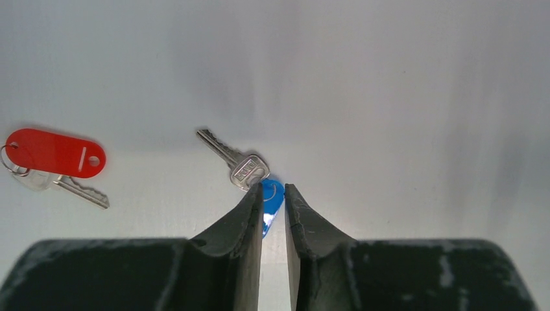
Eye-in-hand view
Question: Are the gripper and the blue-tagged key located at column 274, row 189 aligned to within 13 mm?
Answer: No

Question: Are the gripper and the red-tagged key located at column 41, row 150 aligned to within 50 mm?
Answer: No

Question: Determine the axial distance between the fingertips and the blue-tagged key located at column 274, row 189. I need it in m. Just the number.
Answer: 0.020

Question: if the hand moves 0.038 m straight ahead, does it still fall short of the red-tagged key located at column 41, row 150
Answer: No

